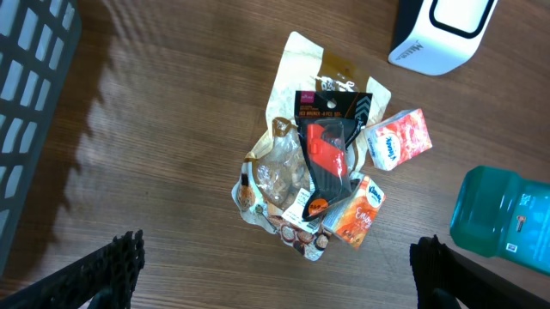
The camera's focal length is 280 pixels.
the crinkled packet at (270, 193) L-R distance from jaws:
left by 0.5 centimetres
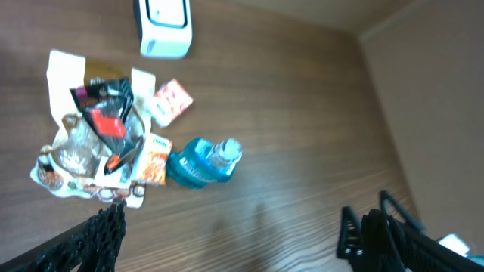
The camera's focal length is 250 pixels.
the crinkled packet at (64, 171) L-R distance from jaws:
left by 23.4 centimetres
